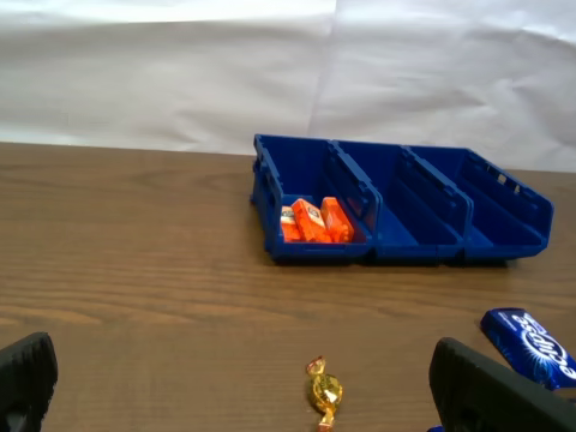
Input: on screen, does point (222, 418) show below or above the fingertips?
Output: below
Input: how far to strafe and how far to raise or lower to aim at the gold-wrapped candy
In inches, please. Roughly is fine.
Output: right: 2 inches, then down: 6 inches
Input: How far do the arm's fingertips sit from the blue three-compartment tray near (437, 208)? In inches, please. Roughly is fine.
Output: 15 inches
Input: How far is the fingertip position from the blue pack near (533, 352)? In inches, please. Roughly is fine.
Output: 12 inches
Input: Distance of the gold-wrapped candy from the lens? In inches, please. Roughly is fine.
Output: 10 inches
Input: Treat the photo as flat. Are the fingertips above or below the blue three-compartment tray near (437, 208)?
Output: below
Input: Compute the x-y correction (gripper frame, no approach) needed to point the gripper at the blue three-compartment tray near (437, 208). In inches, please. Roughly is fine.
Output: right: 8 inches, then down: 4 inches
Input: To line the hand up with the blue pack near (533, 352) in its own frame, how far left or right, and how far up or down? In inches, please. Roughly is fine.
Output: right: 9 inches, then down: 6 inches
